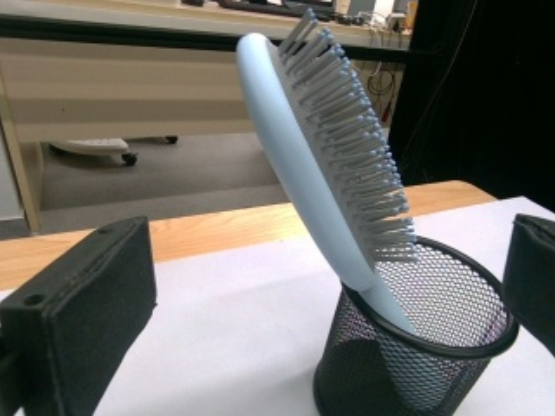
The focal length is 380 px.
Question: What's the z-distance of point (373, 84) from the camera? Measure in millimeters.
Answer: Roughly 1577 millimeters from the viewpoint.

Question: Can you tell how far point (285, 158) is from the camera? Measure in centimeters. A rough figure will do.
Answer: 13 centimeters or so.

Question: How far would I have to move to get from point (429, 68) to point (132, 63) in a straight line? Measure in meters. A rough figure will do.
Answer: Somewhere around 0.98 meters.

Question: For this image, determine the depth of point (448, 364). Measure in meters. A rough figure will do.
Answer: The camera is 0.16 meters from point (448, 364).

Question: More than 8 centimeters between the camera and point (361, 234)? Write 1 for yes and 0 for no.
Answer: 1

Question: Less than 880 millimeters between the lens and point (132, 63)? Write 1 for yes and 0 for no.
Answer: 0

